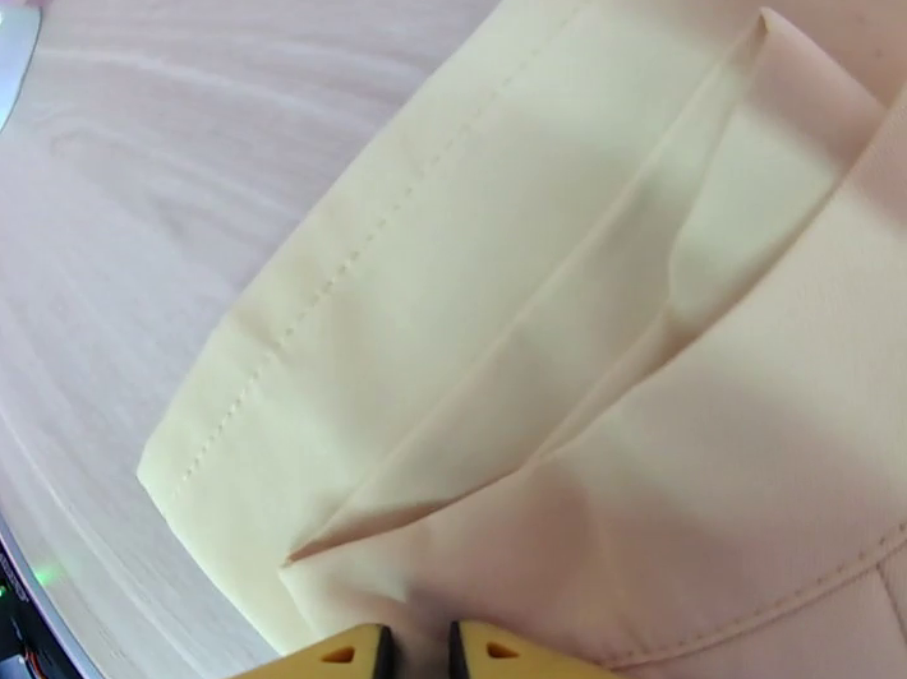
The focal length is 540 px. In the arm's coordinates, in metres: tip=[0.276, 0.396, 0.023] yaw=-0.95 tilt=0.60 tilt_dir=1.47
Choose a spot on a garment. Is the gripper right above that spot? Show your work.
Garment: at (524, 359)
Spot straight below the gripper: (438, 631)
Gap right in the picture: about 0.012 m
Gap up in the picture: about 0.051 m
Picture right, in the arm's axes = (cos(yaw), sin(yaw)) = (cos(-0.95), sin(-0.95)) = (0.582, -0.813)
Picture up, in the arm's axes = (-sin(yaw), cos(yaw)) = (0.813, 0.582)
Move = gap right * picture right + gap up * picture up = 0.012 * (0.582, -0.813) + 0.051 * (0.813, 0.582) = (0.048, 0.020) m
Goal = tip + move = (0.276, 0.396) + (0.048, 0.020) = (0.324, 0.416) m
Length of the move = sqrt(0.048^2 + 0.020^2) = 0.052 m
Lined up (within 0.02 m)? 0.052 >= 0.02, so no
